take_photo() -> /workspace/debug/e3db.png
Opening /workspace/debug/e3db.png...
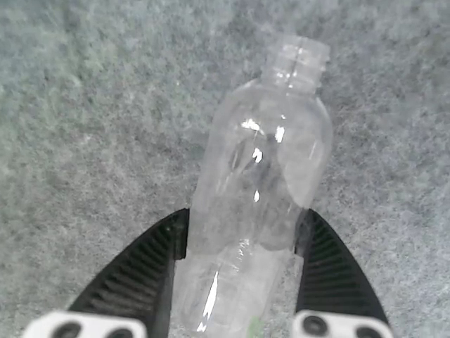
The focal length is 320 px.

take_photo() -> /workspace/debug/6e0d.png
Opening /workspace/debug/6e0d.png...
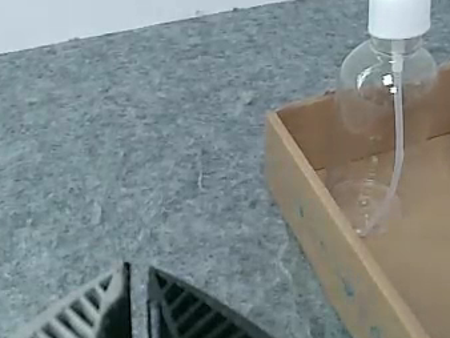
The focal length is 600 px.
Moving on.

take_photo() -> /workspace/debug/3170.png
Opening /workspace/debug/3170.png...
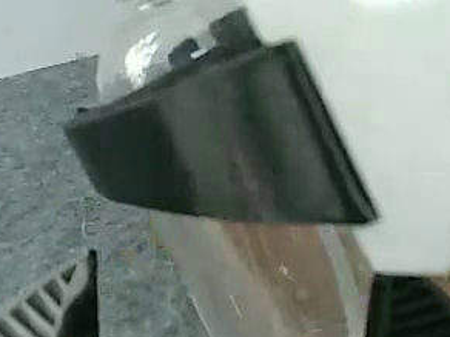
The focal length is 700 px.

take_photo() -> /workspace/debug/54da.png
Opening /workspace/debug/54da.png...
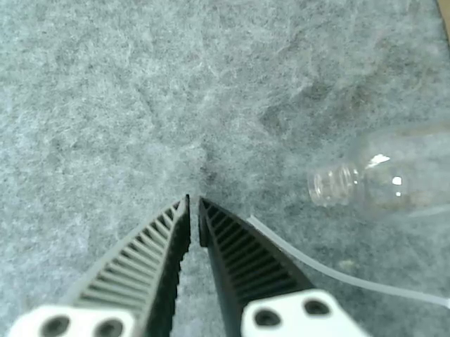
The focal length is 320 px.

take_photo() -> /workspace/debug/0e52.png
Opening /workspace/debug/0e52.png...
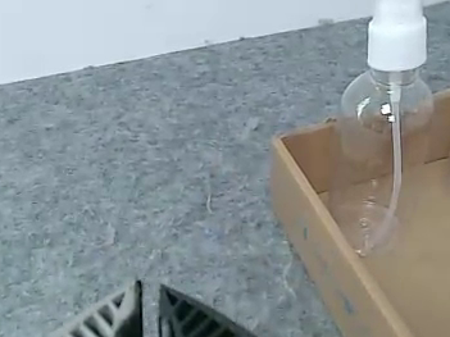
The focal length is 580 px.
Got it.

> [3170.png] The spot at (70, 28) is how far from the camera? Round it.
17 in
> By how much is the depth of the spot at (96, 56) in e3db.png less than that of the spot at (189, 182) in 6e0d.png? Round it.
7 in
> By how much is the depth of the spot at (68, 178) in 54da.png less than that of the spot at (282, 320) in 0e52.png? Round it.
4 in
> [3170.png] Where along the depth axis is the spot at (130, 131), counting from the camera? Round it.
4 in
